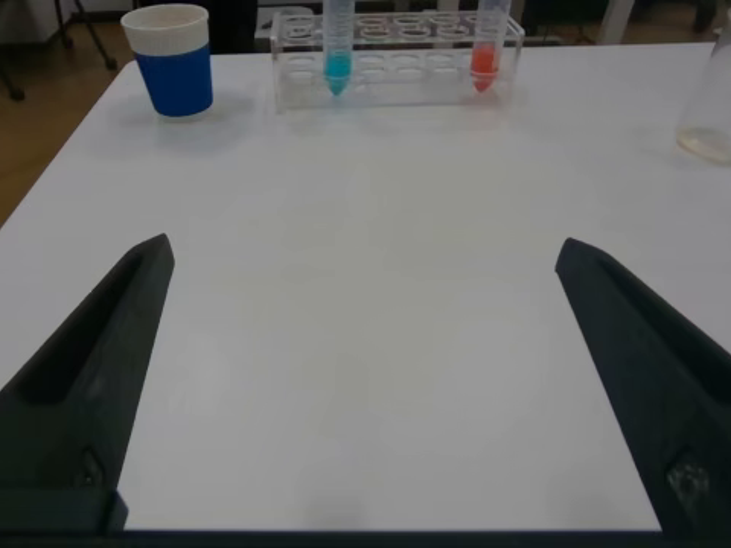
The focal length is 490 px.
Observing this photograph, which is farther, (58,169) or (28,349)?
(58,169)

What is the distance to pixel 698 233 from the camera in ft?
1.22

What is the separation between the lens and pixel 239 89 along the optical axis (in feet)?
1.74

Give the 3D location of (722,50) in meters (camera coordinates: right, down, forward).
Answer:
(0.276, -0.173, 0.401)

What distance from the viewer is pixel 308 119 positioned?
0.48 meters

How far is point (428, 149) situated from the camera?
446mm

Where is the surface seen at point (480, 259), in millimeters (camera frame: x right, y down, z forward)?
(78, -10, 343)

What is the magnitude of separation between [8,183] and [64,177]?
1.63m

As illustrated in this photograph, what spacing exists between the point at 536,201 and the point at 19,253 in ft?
1.27

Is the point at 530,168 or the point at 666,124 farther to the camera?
the point at 666,124

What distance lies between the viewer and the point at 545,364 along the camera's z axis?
0.28m

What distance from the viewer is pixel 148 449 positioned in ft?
0.77

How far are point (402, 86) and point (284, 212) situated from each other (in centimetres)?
23.8

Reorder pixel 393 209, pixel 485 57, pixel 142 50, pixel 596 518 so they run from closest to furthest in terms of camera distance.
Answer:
1. pixel 596 518
2. pixel 393 209
3. pixel 142 50
4. pixel 485 57

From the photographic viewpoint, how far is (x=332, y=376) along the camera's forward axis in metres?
0.27

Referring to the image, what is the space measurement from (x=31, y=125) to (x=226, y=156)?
205.8 centimetres

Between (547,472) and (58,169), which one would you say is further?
(58,169)

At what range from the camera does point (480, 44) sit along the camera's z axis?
0.48m

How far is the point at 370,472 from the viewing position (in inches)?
9.12

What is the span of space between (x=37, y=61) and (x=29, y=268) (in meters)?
2.87

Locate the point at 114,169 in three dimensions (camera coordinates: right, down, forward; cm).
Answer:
(-21.7, -9.0, 40.8)

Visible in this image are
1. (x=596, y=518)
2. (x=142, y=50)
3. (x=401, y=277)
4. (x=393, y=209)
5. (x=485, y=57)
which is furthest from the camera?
(x=485, y=57)

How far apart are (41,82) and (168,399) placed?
2.71 metres
